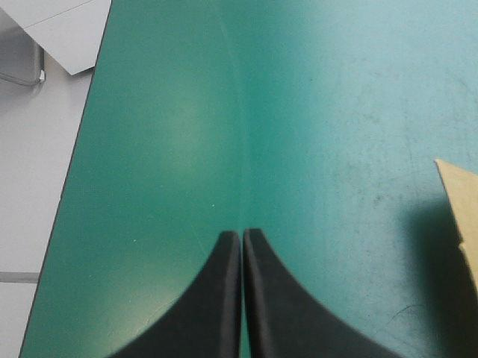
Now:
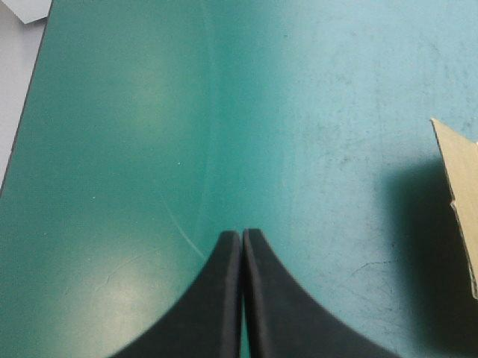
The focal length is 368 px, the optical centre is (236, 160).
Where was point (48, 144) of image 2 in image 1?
[93, 191]
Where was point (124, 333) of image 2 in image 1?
out of view
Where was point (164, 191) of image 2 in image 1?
[200, 233]
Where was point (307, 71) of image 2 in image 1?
[334, 112]
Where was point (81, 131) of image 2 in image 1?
[122, 178]
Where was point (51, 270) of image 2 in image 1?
[95, 312]
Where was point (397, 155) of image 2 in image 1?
[432, 192]
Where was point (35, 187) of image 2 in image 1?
[81, 232]
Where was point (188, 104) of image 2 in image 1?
[220, 148]
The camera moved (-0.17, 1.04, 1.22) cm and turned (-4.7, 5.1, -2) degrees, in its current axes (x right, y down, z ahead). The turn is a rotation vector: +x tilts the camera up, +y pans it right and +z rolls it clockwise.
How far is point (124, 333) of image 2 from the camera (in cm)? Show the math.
Same point in image 1: out of view, so can't triangulate
Depth ~ 29.8 cm
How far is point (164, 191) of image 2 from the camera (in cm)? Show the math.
Same point in image 1: (200, 233)
Lens distortion: small
With the camera's turn undone = (200, 233) rotated by (4.7, -5.1, 2) degrees = (165, 201)
Parallax in y = 201 - 191 = 10 px
Pixels from centre = 201 - 160 = 41 px
Depth = (focal length * move down - pixels from centre * move ahead) / parallax = (368 * 1.04 - 41 * 1.22) / 10 = (382.72 - 50.02) / 10 = 332.7 / 10 = 33.3 cm
